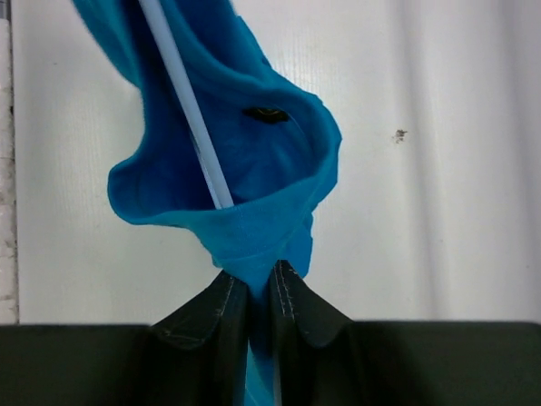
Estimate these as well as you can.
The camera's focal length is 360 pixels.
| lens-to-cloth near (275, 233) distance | 0.119m |
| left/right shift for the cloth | right 0.005m |
